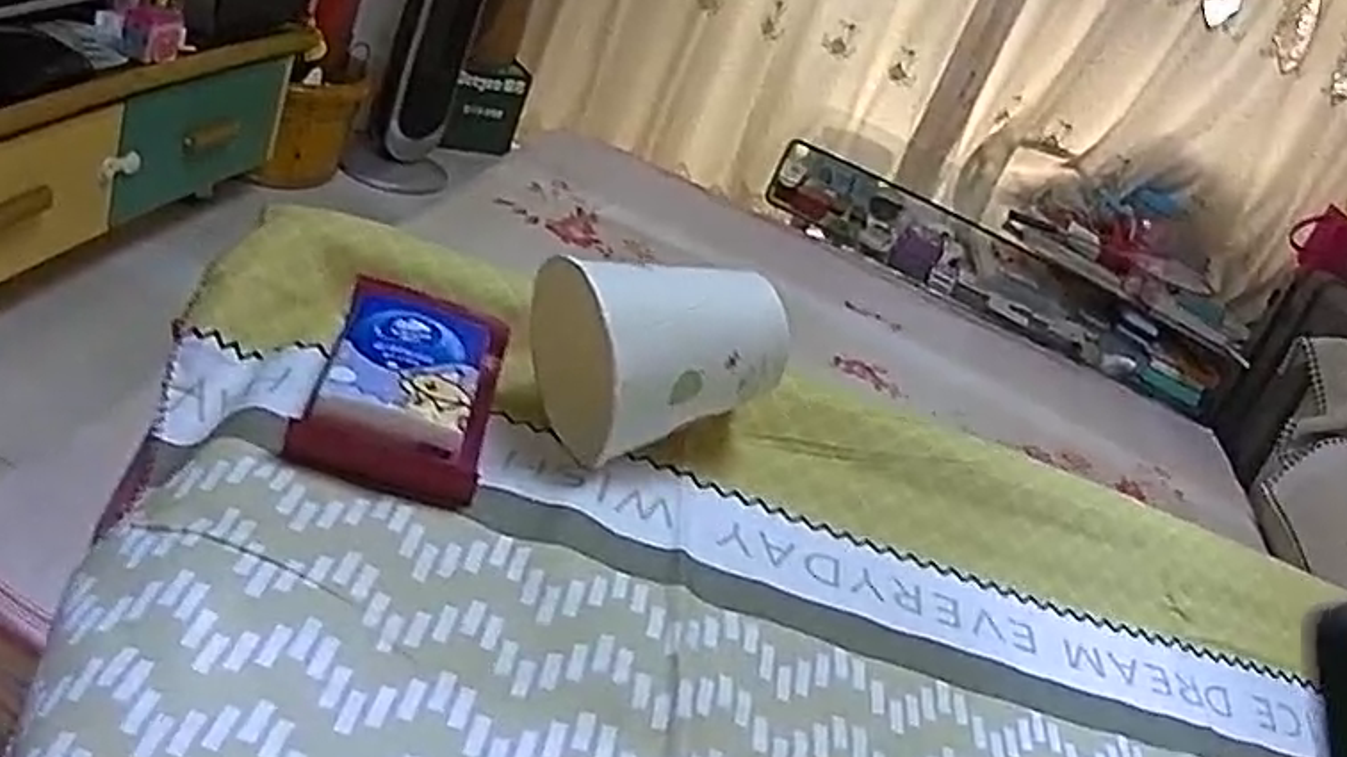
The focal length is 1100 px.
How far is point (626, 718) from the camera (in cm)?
30.3
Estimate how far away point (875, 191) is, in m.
2.64
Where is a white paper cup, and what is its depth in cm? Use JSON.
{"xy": [638, 353], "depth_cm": 36.1}
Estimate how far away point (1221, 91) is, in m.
2.52
